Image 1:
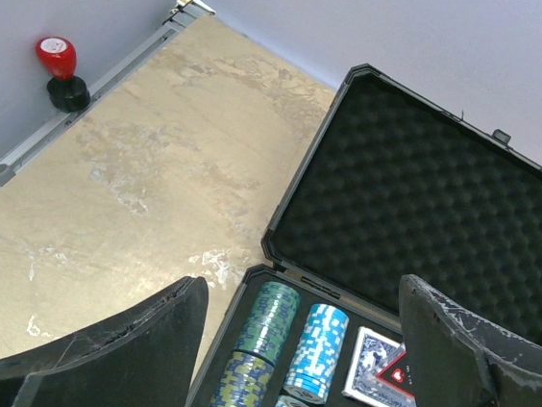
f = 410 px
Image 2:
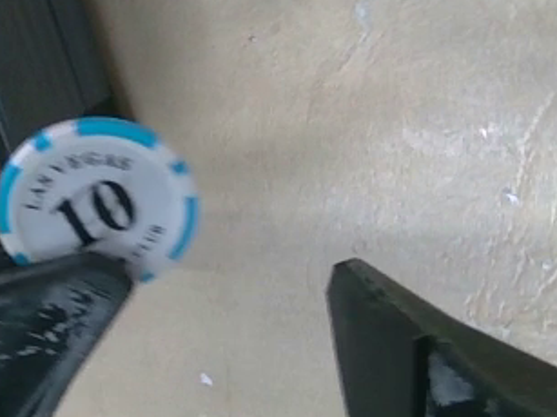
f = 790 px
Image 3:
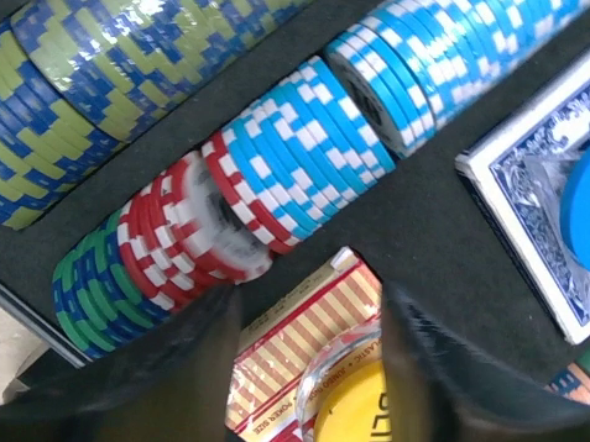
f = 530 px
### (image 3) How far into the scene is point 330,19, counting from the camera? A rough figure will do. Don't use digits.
fourteen centimetres

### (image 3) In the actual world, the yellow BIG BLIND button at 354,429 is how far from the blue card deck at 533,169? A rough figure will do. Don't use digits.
nine centimetres

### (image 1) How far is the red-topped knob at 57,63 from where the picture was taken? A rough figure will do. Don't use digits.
forty-six centimetres

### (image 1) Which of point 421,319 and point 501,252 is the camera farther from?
point 501,252

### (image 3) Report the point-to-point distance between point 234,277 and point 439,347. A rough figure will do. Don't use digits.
seven centimetres

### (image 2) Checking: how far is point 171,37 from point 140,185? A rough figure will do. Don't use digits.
ten centimetres

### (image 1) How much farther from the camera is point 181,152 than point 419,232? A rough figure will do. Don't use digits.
nine centimetres

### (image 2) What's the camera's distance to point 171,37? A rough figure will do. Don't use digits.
twenty-four centimetres

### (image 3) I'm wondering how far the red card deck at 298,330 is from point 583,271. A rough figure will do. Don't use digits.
ten centimetres

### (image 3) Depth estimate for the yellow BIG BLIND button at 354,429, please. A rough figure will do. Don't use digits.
sixteen centimetres

